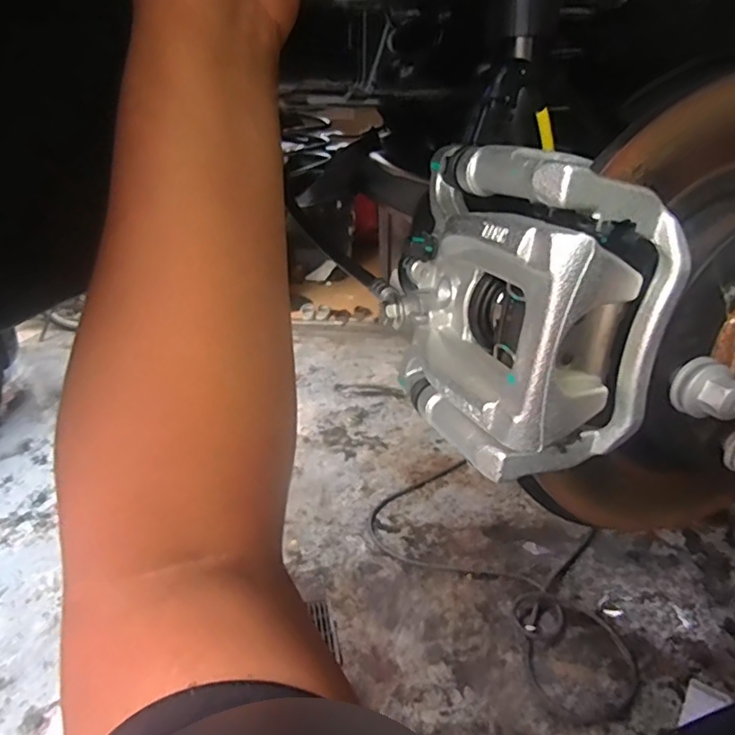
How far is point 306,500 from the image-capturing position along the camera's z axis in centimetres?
242.5

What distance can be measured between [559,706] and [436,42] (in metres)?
1.732

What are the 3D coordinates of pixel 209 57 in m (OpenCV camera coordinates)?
(-0.062, -0.122, 0.226)

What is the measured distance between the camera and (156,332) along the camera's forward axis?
0.763ft

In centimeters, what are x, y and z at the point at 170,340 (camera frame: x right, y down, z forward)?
(-8.0, -1.1, 23.3)

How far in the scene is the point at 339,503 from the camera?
2.461 metres

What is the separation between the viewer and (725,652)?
1806 mm

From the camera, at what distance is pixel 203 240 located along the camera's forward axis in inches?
9.25

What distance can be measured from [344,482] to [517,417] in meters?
2.393

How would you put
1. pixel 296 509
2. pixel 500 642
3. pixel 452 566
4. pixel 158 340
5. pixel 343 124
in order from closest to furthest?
pixel 158 340 → pixel 343 124 → pixel 500 642 → pixel 452 566 → pixel 296 509

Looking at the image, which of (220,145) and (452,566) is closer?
(220,145)

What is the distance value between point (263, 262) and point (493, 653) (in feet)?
6.203

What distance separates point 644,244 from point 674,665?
1.963m

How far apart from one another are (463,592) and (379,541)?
377mm

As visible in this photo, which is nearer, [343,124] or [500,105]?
[500,105]

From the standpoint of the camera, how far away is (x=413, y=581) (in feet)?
6.887

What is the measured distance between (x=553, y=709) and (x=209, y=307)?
1.809 m

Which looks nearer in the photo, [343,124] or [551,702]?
[343,124]

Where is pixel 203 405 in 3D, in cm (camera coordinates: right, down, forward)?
(-6.8, 1.6, 23.7)

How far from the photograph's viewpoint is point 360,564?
2142 mm

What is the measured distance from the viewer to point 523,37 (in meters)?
0.416

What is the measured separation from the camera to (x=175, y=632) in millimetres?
204

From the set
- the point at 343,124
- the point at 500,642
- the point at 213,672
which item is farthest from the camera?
the point at 500,642
